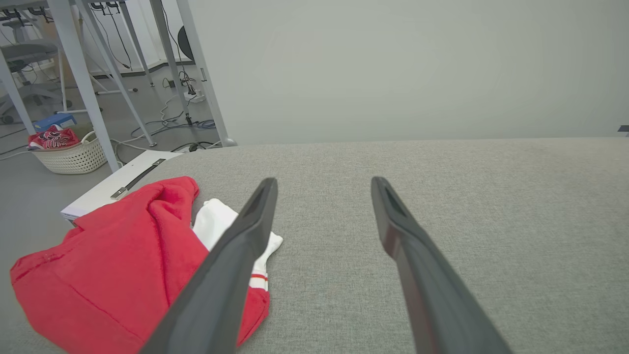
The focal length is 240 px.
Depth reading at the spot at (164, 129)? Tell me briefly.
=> 142.2 cm or so.
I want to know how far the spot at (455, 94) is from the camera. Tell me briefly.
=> 60.0 cm or so.
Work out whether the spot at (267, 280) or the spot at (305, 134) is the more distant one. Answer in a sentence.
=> It would be the spot at (305, 134).
